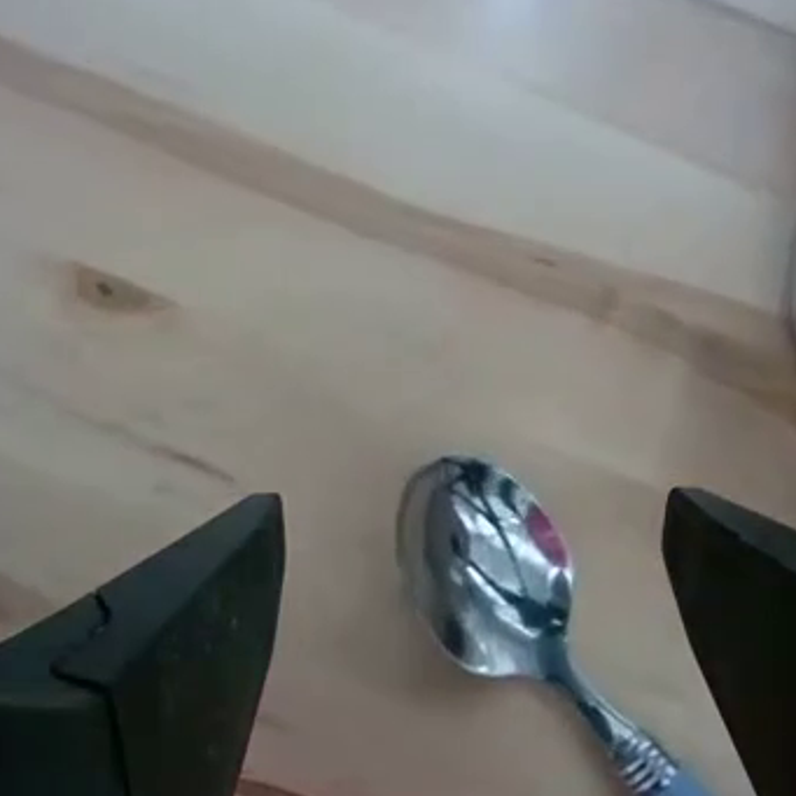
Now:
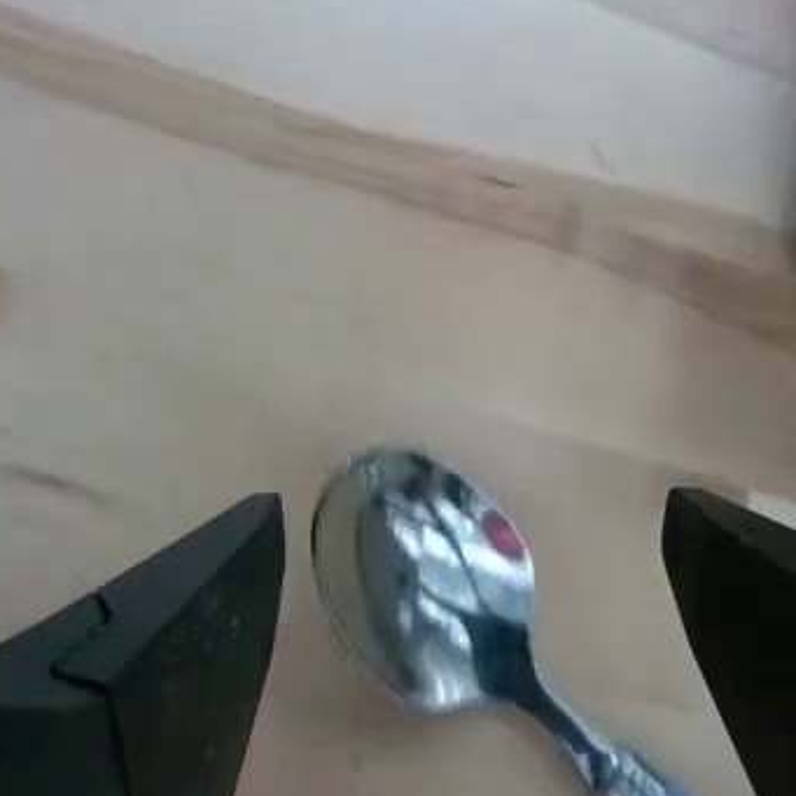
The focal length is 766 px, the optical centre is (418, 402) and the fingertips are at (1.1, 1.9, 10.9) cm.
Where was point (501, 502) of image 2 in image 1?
[544, 505]
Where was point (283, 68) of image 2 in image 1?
[382, 166]
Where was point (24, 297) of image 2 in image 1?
[187, 321]
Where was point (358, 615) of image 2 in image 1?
[427, 580]
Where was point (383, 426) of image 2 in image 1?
[454, 443]
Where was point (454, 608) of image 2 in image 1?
[499, 586]
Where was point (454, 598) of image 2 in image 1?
[499, 578]
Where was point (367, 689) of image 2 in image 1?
[427, 650]
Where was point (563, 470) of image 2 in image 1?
[597, 489]
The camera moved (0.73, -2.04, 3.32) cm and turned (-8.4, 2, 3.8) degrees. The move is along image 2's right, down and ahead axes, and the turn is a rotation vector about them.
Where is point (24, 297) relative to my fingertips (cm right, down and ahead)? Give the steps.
In image 1: (187, 321)
Lens distortion: small
Corrected for the turn = (187, 321) rotated by (8.4, -2, -3.8) degrees = (142, 220)
Shift in x = 142 - 24 = 118 px
Pixels from centre = 142 - 418 = -276 px
Depth = (focal length · move right - pixels from centre · move ahead) / shift = (766 · 0.73 - (-276) · 3.32) / 118 = (559.18 - (-916.32)) / 118 = 1475.5 / 118 = 12.5 cm
Right of the camera = (x - centre x) · depth / focal length = (24 - 418) · 12.5 / 766 = -6.4 cm
Down from the camera = (y - centre y) · depth / focal length = (297 - 402) · 12.5 / 766 = -1.7 cm
Offset = (right, down, depth) - fingertips = (-6.4, -1.7, 12.5) - (1.1, 1.9, 10.9) = (-7.5, -3.6, 1.6) cm
Between the fingers? no
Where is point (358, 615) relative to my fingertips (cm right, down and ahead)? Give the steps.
In image 1: (427, 580)
Lens distortion: small
Corrected for the turn = (427, 580) rotated by (8.4, -2, -3.8) degrees = (408, 465)
Shift in y = 465 - 615 = -150 px
Pixels from centre = 465 - 402 = 63 px
Depth = (focal length · move down - pixels from centre · move ahead) / shift = (766 · (-2.04) - 63 · 3.32) / (-150) = (-1562.64 - 209.16) / (-150) = -1771.8 / (-150) = 11.8 cm
Right of the camera = (x - centre x) · depth / focal length = (358 - 418) · 11.8 / 766 = -0.9 cm
Down from the camera = (y - centre y) · depth / focal length = (615 - 402) · 11.8 / 766 = 3.3 cm
Offset = (right, down, depth) - fingertips = (-0.9, 3.3, 11.8) - (1.1, 1.9, 10.9) = (-2.0, 1.4, 0.9) cm
Between the fingers? maybe
